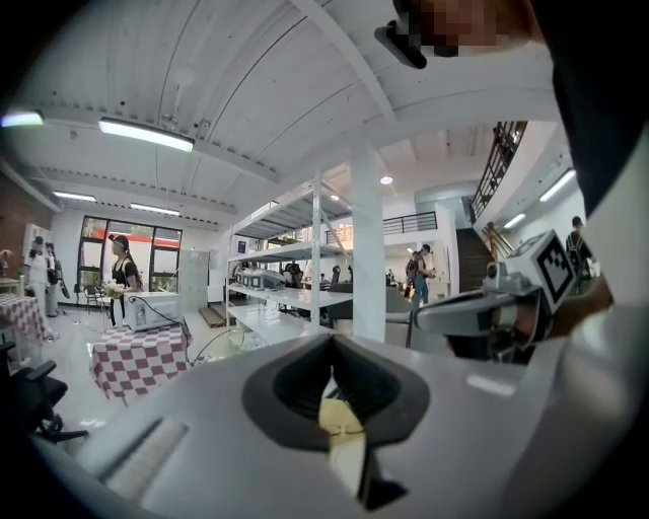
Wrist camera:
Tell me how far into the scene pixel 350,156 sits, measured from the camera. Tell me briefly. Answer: 1.45 metres.
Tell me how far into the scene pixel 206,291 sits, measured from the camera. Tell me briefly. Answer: 3.93 metres.
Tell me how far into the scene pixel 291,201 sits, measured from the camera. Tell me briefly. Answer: 1.26 metres.
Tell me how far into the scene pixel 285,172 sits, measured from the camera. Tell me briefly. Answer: 2.25 metres.
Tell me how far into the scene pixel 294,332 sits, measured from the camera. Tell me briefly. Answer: 1.49 metres.
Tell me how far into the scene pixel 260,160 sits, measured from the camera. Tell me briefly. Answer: 1.97 metres.
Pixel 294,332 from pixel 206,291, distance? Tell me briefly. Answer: roughly 4.16 metres
